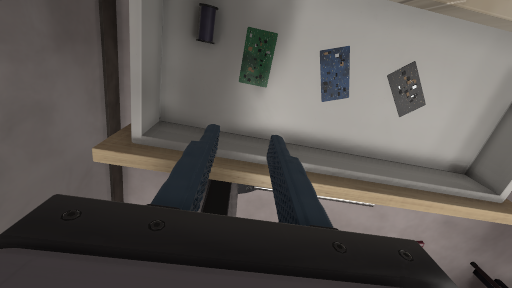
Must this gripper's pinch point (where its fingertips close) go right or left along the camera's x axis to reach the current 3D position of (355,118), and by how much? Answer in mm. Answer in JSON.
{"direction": "right", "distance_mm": 161}

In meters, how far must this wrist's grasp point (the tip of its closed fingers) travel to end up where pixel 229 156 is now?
0.09

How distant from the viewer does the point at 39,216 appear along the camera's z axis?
0.06m

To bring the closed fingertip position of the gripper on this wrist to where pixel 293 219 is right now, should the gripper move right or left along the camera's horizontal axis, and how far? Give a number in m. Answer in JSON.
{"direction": "right", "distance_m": 0.029}

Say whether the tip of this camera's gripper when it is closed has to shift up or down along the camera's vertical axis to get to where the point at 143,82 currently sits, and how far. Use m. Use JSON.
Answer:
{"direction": "up", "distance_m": 0.068}

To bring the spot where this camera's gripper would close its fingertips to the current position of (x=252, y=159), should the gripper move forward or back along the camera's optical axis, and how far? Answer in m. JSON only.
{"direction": "forward", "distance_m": 0.084}

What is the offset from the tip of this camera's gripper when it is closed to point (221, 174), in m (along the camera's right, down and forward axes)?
(-0.030, 0.039, 0.061)

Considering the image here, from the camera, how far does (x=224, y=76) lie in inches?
12.10

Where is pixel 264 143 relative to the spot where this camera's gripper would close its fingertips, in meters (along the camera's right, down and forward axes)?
(0.024, 0.001, 0.124)

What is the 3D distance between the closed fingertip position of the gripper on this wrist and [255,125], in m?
0.13

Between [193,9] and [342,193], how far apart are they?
29.6 cm

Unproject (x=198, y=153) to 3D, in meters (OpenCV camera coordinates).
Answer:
(-0.036, 0.006, 0.139)

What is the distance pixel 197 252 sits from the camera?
0.06 metres

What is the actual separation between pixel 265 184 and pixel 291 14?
0.21 m

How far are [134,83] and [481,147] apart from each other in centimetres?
52.1

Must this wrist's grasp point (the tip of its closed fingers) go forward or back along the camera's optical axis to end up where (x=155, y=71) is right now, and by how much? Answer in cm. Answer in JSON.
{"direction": "forward", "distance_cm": 7.7}

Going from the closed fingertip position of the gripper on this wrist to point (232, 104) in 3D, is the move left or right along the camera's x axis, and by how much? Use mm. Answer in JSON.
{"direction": "left", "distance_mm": 23}

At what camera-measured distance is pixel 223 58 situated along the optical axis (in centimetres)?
29.8

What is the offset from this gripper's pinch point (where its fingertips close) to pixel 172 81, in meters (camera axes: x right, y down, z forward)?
(-0.104, -0.084, 0.100)

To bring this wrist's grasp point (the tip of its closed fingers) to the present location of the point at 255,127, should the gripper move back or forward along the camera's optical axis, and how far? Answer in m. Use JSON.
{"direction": "forward", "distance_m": 0.130}
